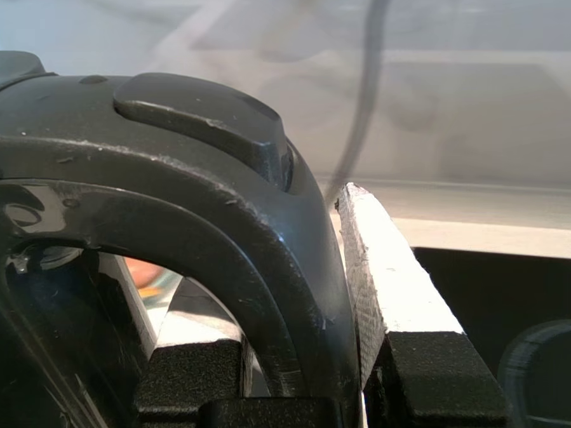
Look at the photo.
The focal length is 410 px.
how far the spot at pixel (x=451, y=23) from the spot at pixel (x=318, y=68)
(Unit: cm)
12.9
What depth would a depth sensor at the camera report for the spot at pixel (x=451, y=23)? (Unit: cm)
39.2
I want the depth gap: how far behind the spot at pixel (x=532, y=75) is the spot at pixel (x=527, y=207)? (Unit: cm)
7.0
